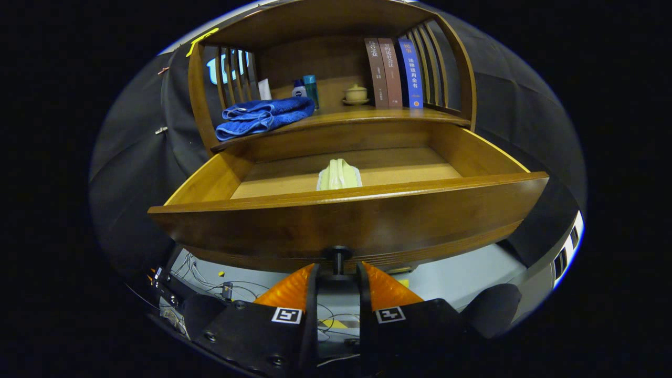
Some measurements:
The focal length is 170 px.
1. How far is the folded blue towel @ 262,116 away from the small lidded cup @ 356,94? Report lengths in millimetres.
approx. 294 millimetres
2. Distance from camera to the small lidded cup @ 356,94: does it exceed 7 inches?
yes
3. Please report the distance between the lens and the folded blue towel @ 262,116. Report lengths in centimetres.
approx. 26.5 centimetres
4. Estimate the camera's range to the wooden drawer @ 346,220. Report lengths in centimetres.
approx. 11.5 centimetres
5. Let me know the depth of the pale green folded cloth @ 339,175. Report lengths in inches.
approx. 10.1 inches
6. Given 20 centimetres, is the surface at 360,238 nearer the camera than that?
yes
